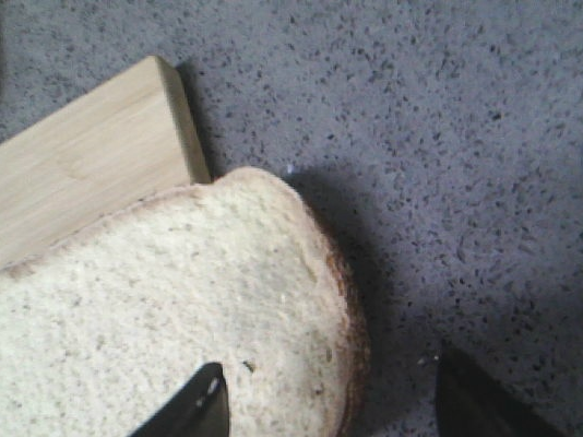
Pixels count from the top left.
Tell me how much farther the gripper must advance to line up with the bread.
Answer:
approx. 58 mm
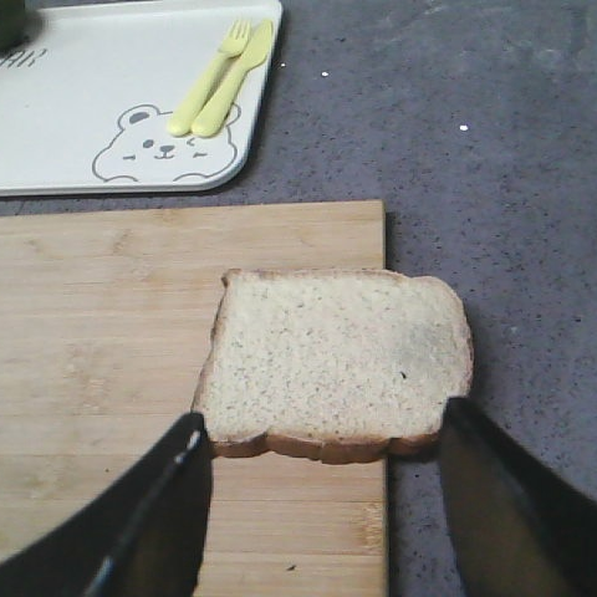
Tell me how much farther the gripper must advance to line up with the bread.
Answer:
approx. 179 mm
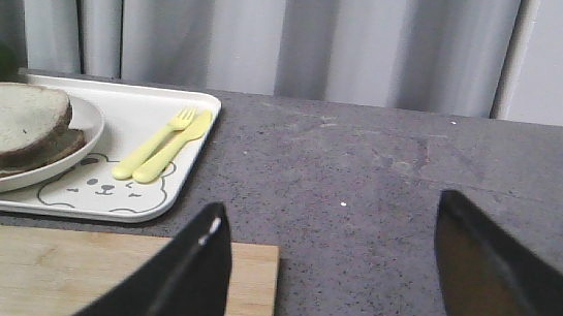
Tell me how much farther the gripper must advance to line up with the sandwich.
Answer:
approx. 330 mm
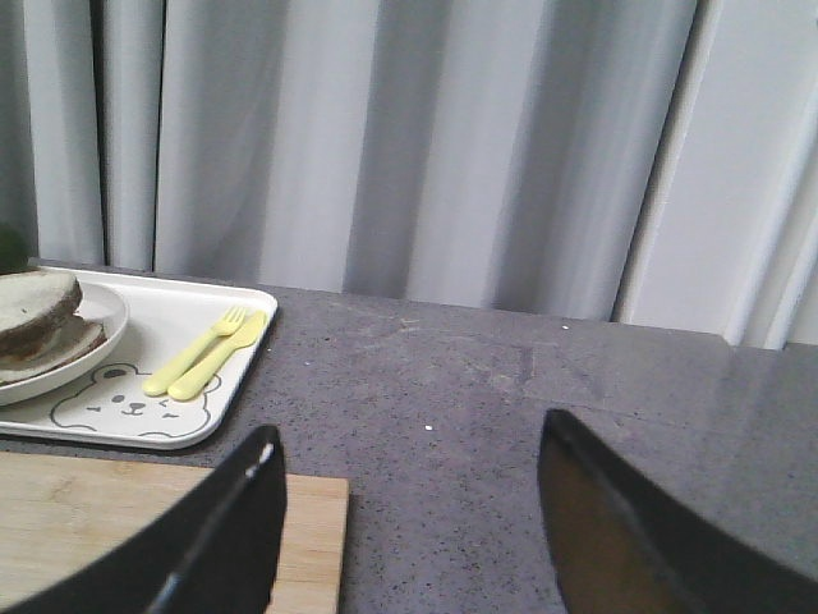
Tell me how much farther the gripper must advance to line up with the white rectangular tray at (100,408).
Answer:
approx. 323 mm
